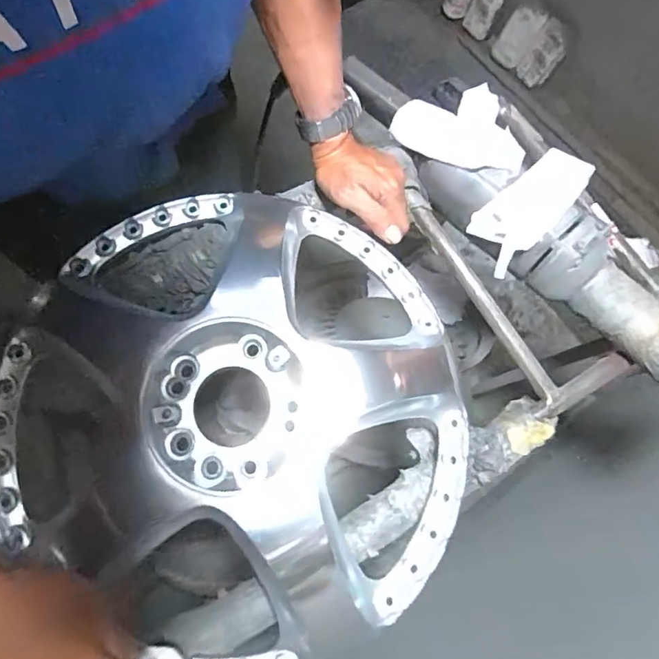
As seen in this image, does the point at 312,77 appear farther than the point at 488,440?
No

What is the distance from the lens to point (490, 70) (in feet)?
4.732

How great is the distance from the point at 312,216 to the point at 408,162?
14.4 cm

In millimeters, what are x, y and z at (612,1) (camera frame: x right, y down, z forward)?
(694, -813, 1230)

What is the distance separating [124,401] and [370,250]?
0.919 feet

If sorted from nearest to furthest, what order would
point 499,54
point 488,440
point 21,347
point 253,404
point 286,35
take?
point 286,35 → point 21,347 → point 488,440 → point 253,404 → point 499,54

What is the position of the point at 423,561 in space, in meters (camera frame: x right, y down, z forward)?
(0.078, 0.195, 0.478)

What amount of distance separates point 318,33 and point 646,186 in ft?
4.107

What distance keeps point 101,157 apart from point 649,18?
1390mm

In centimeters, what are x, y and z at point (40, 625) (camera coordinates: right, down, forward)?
(-18.4, 18.4, 33.6)

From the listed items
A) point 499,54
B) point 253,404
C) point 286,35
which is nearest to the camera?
point 286,35

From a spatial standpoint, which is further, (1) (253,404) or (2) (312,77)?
(1) (253,404)

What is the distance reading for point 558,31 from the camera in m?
1.272

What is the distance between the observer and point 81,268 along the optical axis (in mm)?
492

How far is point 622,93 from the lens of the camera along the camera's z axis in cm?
132.4

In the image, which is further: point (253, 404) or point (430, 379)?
point (253, 404)

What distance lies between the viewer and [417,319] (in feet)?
1.720

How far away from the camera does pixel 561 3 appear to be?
4.167ft

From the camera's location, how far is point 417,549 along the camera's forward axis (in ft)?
1.583

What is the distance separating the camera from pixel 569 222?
1.702ft

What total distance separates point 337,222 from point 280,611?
13.97 inches

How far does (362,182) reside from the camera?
0.517 meters

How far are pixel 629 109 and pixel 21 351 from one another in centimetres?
149.9
